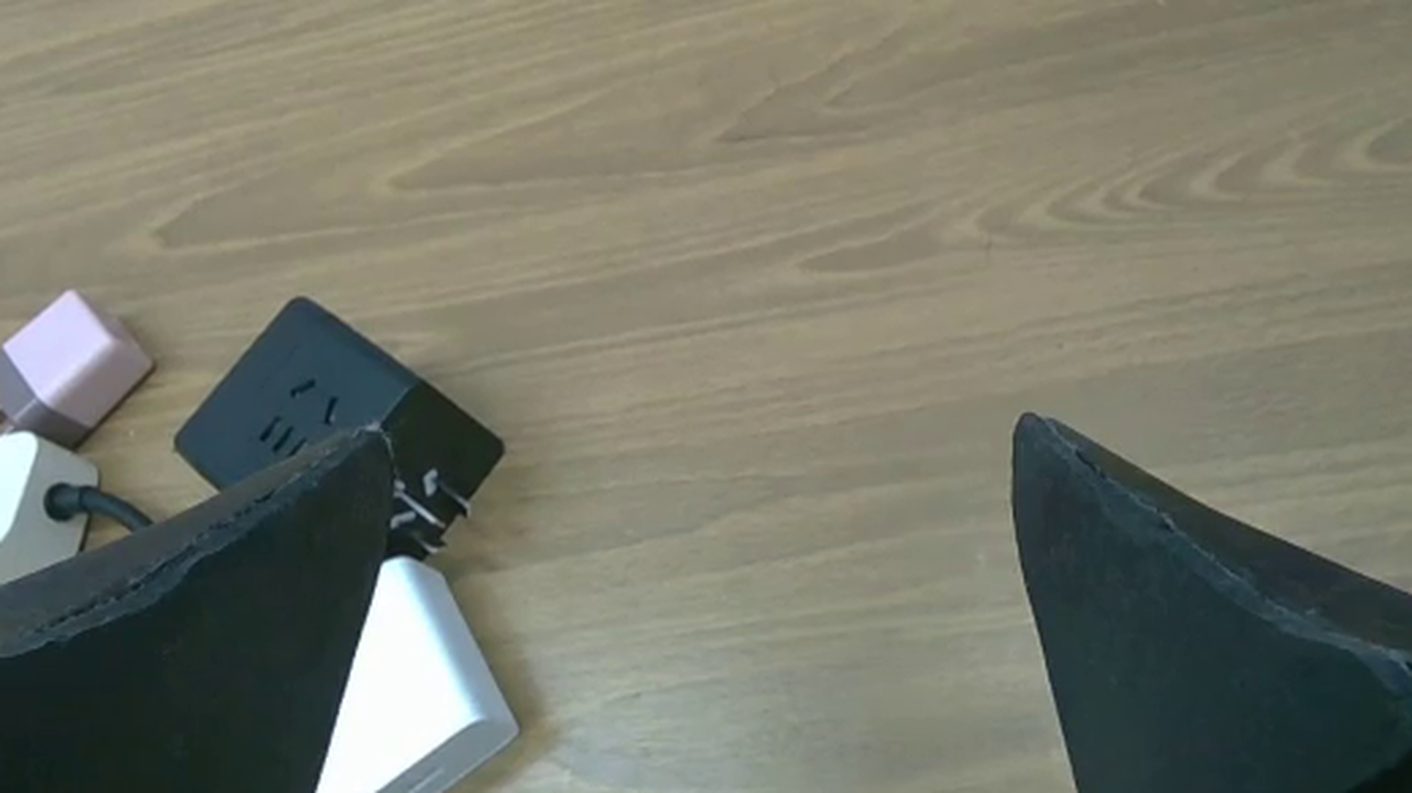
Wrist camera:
how wide the small pink-grey adapter located at (69, 367) is? -> 2.0 inches
Looking at this photo, what's the depth of the small pink-grey adapter located at (69, 367)? -> 14.9 inches
camera to the white charger located at (424, 715) distance pls -> 11.2 inches
